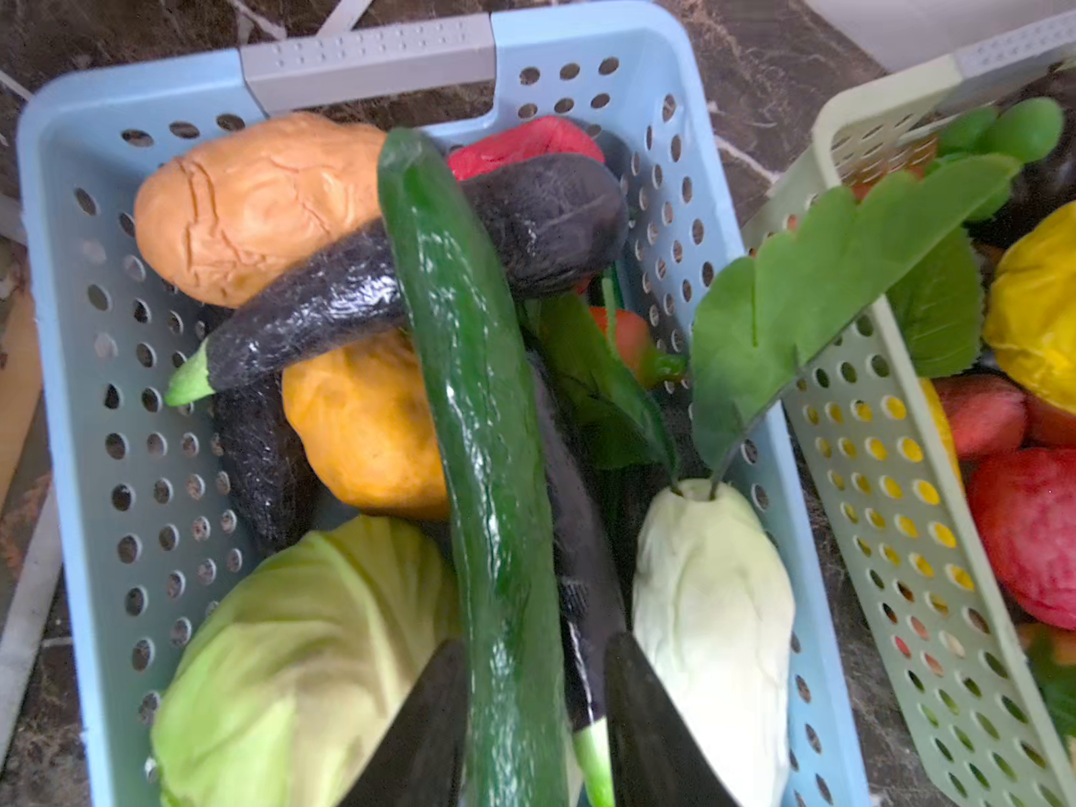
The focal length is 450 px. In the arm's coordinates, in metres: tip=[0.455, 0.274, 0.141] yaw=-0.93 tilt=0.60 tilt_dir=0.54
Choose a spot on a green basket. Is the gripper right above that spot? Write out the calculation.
Green basket: pixel (872, 421)
Where the gripper would land: (521, 595)
Error right in the picture ~ 0.136 m
Error up in the picture ~ 0.053 m
Picture right, in the arm's axes = (cos(yaw), sin(yaw)) = (cos(-0.93), sin(-0.93)) = (0.598, -0.802)
Picture up, in the arm's axes = (-sin(yaw), cos(yaw)) = (0.802, 0.598)
Move = error right * picture right + error up * picture up = 0.136 * (0.598, -0.802) + 0.053 * (0.802, 0.598) = (0.124, -0.077) m
Goal = tip + move = (0.455, 0.274) + (0.124, -0.077) = (0.579, 0.197) m
Length of the move = sqrt(0.124**2 + (-0.077)**2) = 0.146 m
Lined up (within 0.02 m)? 0.146 >= 0.02, so no
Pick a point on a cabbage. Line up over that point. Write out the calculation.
Cabbage: pixel (296, 652)
Where the gripper would land: (521, 595)
Error right in the picture ~ -0.059 m
Error up in the picture ~ -0.007 m
Picture right, in the arm's axes = (cos(yaw), sin(yaw)) = (cos(-0.93), sin(-0.93)) = (0.598, -0.802)
Picture up, in the arm's axes = (-sin(yaw), cos(yaw)) = (0.802, 0.598)
Move = error right * picture right + error up * picture up = -0.059 * (0.598, -0.802) + (-0.007) * (0.802, 0.598) = (-0.041, 0.043) m
Goal = tip + move = (0.455, 0.274) + (-0.041, 0.043) = (0.414, 0.317) m
Length of the move = sqrt((-0.041)**2 + 0.043**2) = 0.059 m
Lined up already (within 0.02 m)? 0.059 >= 0.02, so no
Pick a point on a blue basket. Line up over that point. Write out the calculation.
Blue basket: pixel (65, 352)
Where the gripper would land: (521, 595)
Error right in the picture ~ -0.133 m
Error up in the picture ~ 0.068 m
Picture right, in the arm's axes = (cos(yaw), sin(yaw)) = (cos(-0.93), sin(-0.93)) = (0.598, -0.802)
Picture up, in the arm's axes = (-sin(yaw), cos(yaw)) = (0.802, 0.598)
Move = error right * picture right + error up * picture up = -0.133 * (0.598, -0.802) + 0.068 * (0.802, 0.598) = (-0.025, 0.147) m
Goal = tip + move = (0.455, 0.274) + (-0.025, 0.147) = (0.430, 0.421) m
Length of the move = sqrt((-0.025)**2 + 0.147**2) = 0.149 m
Lined up already (within 0.02 m)? 0.149 >= 0.02, so no
